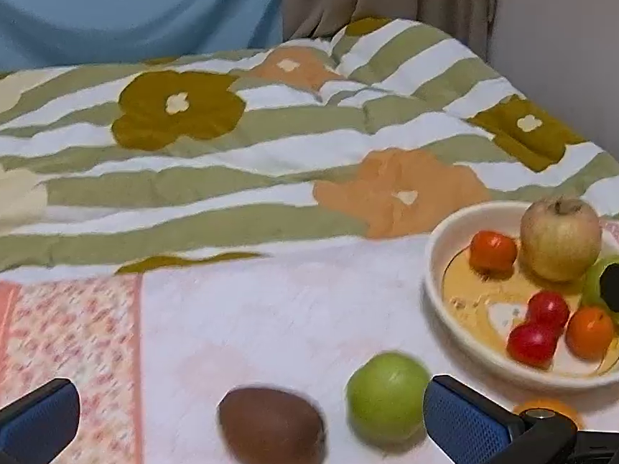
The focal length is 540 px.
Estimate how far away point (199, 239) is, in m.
0.750
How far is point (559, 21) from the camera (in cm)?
107.8
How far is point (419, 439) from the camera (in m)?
0.308
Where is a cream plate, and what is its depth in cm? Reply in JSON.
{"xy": [469, 337], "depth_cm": 32.3}
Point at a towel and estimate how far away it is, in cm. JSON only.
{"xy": [75, 330], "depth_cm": 39.2}
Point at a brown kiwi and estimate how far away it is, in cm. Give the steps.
Position in the image: (272, 431)
Opposite edges: (220, 434), (326, 434)
Span in pixels = 326 − 220 = 106 px
Actual span ≈ 6.0 cm
Distance = focal length × actual span ÷ span in pixels = 540 × 6.0 ÷ 106 = 30.6 cm
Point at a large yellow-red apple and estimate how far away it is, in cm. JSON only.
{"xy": [561, 238], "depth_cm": 35.7}
